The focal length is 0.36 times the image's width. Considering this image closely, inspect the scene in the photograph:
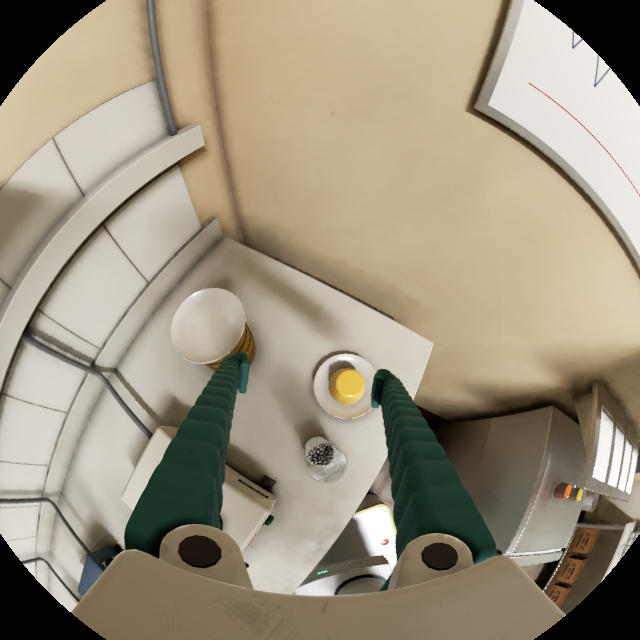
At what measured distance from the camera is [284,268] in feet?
1.84

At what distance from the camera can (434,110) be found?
0.20 metres

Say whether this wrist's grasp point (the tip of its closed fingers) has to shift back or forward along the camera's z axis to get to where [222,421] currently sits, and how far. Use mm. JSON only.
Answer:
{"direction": "back", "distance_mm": 187}

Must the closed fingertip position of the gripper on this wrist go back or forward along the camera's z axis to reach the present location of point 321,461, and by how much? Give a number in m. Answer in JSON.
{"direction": "forward", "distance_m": 0.047}

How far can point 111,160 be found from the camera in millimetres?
207

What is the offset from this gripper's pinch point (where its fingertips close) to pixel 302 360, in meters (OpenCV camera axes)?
(-0.024, 0.005, 0.174)

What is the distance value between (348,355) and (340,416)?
4.88 inches

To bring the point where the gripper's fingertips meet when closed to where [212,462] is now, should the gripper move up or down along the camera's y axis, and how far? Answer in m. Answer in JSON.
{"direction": "up", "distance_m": 0.025}

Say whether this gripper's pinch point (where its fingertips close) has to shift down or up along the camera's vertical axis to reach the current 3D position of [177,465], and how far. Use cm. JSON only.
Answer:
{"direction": "up", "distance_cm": 2.7}

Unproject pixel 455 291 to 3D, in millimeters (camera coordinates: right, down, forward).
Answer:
(299, -63, 449)

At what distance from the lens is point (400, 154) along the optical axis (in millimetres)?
283

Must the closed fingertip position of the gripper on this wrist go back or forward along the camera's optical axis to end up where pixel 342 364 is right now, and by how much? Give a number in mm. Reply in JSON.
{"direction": "forward", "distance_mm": 171}

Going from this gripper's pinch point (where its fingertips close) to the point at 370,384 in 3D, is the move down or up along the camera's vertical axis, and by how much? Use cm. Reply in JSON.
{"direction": "down", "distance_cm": 5.3}

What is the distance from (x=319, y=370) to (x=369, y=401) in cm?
11.7

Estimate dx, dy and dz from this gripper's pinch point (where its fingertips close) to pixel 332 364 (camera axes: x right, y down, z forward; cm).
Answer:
(3.7, 1.2, 16.7)

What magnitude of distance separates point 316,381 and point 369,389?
0.11 metres

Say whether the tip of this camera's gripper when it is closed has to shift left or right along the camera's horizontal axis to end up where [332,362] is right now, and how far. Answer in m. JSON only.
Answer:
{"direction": "right", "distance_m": 0.037}

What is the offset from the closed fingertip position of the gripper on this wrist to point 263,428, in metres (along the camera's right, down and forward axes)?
(-0.096, 0.130, 0.109)

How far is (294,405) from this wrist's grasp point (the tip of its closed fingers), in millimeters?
164

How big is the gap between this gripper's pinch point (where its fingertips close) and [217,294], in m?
0.21
